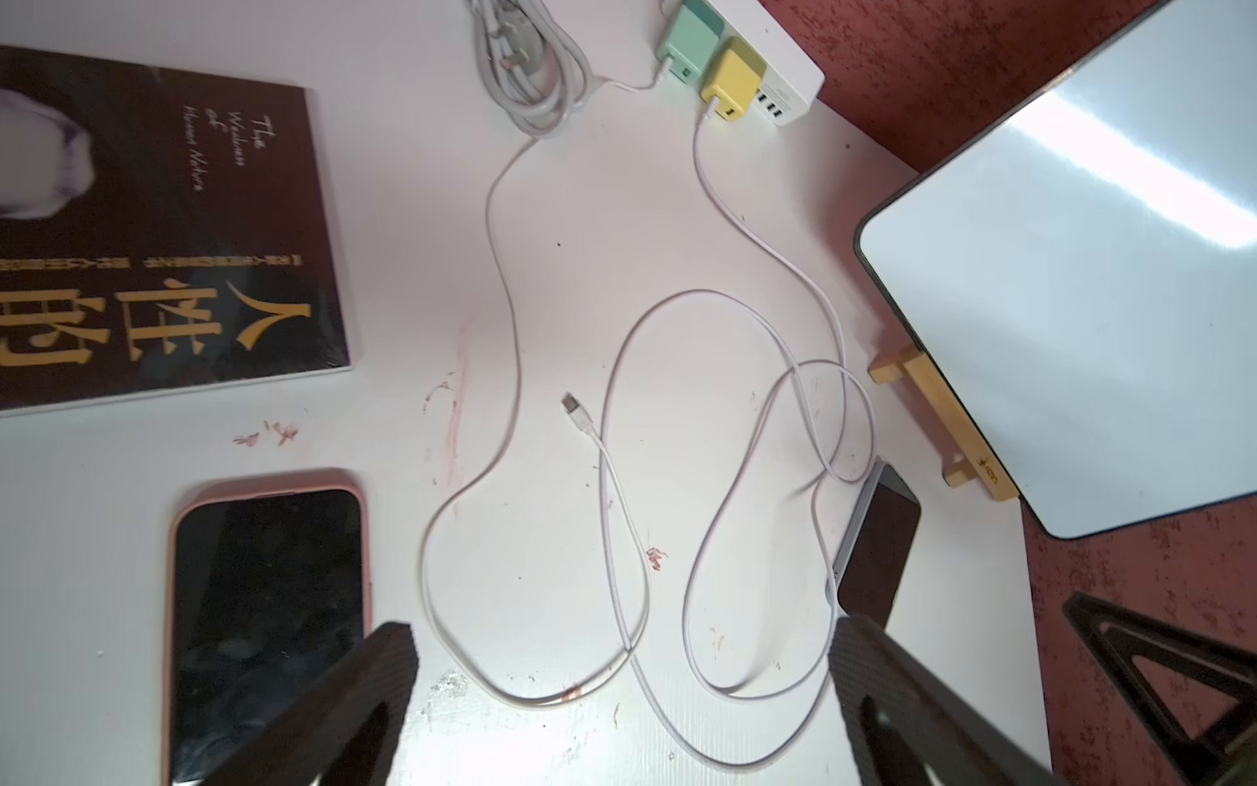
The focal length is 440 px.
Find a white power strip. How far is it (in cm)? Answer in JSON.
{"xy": [781, 62], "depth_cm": 39.6}
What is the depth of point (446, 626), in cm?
24.2
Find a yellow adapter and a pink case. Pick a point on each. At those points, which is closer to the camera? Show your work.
Yellow adapter: pixel (731, 82), depth ≈ 38.6 cm
Pink case: pixel (266, 612), depth ≈ 20.4 cm
Comparison: 20.4 < 38.6
Closer: pink case
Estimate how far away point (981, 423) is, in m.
0.448
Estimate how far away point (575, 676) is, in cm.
27.1
